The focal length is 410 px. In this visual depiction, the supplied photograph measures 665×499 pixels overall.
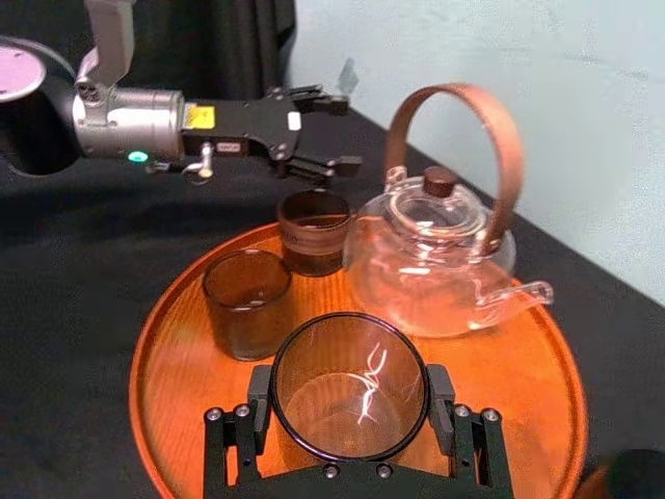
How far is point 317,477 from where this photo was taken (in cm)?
12.1

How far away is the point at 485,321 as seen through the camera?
0.31 meters

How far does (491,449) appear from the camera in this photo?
14.2 centimetres

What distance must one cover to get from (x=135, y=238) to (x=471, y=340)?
0.35 meters

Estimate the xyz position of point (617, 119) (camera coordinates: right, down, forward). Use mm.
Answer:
(264, -128, 378)

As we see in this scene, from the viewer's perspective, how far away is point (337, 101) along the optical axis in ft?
1.27

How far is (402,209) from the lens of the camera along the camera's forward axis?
1.072ft

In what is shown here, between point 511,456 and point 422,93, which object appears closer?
point 511,456

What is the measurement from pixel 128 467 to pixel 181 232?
257 mm

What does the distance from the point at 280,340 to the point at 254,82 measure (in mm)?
795

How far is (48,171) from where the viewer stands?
33.8cm

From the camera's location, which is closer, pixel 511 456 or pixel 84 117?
pixel 511 456

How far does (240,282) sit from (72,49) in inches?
30.66

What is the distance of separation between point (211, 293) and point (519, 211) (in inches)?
15.27

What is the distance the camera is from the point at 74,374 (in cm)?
30.5

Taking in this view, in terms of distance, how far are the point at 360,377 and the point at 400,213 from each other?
0.15m

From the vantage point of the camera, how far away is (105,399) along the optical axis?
29.0 centimetres

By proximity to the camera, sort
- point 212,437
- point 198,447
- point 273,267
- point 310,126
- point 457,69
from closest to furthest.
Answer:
point 212,437 < point 198,447 < point 273,267 < point 457,69 < point 310,126

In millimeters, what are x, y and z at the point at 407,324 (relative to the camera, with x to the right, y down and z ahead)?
(58, 55, 325)

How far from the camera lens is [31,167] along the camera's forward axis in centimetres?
33.0

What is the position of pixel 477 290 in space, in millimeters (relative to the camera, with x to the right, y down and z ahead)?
(106, 26, 303)

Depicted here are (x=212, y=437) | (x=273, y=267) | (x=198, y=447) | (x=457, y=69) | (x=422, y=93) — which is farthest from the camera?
(x=457, y=69)

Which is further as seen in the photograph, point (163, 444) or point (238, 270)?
point (238, 270)
